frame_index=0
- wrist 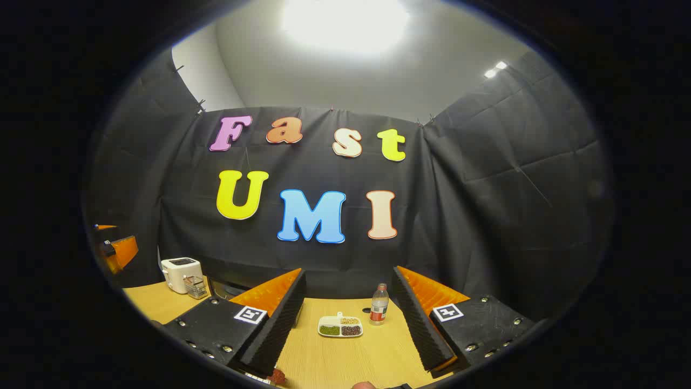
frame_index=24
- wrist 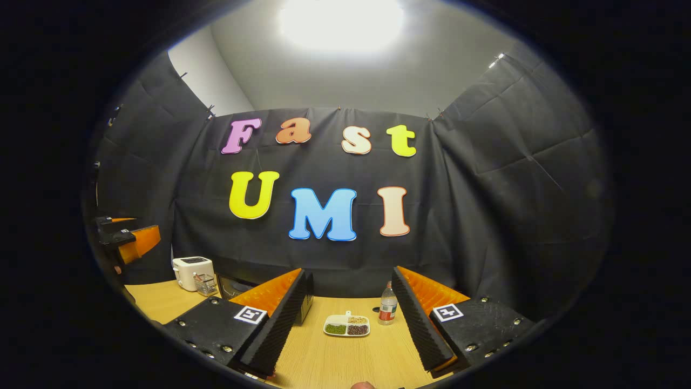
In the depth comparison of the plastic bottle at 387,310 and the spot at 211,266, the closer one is the plastic bottle at 387,310.
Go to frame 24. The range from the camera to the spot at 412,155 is 1.015 m.
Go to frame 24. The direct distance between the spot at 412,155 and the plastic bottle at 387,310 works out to 0.959 m.
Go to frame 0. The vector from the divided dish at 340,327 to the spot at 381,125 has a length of 1.337 m.
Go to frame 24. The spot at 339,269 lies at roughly 0.790 m from the camera.
